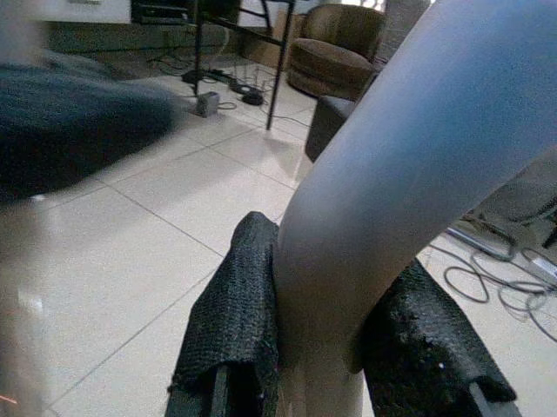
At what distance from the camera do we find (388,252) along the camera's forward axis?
0.056 meters

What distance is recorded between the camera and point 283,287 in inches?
2.54

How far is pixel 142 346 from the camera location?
795mm

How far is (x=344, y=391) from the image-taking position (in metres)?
0.076

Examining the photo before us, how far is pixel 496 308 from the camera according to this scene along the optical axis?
3.584ft

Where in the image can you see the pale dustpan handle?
(392, 201)

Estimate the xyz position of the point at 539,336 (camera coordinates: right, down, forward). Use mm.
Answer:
(759, 369, 1032)

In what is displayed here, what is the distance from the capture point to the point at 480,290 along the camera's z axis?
3.767 feet

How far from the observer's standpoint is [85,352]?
0.762 meters

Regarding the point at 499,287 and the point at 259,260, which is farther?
the point at 499,287

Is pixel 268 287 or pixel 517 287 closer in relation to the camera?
pixel 268 287

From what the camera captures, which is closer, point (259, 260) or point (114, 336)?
point (259, 260)

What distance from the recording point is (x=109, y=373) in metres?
0.738

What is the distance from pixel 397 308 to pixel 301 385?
0.028m

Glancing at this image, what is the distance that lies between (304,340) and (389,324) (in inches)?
0.63

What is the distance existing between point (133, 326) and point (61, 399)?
186mm

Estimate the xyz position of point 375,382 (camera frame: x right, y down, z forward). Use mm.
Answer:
(18, 32, 65)
